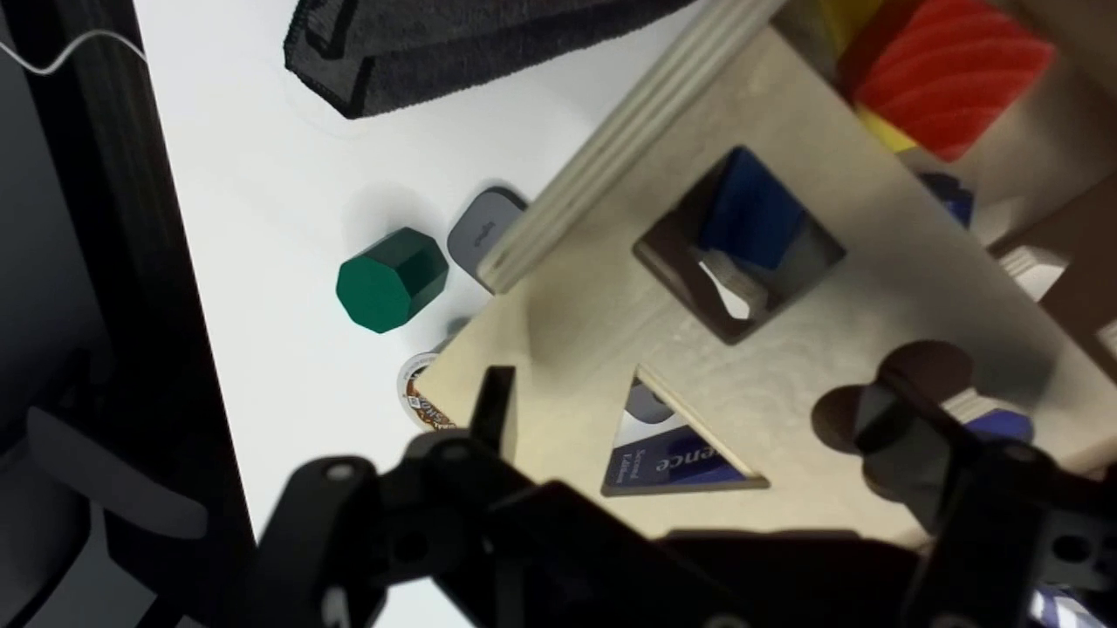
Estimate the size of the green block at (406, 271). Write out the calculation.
Actual size ≈ 5.2 cm
Edges: (347, 310), (439, 251)
Size in the image = √((439 - 347)² + (310 - 251)²) = 109 px
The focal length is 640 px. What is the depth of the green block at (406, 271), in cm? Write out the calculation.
Depth = focal length · actual size / size in the image = 640 · 5.2 / 109 = 30.5 cm
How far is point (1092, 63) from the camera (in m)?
0.202
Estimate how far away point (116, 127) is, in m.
1.330
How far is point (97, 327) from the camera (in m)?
1.461
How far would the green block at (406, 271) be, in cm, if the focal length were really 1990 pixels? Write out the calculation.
Depth = focal length · actual size / size in the image = 1990 · 5.2 / 109 = 94.9 cm
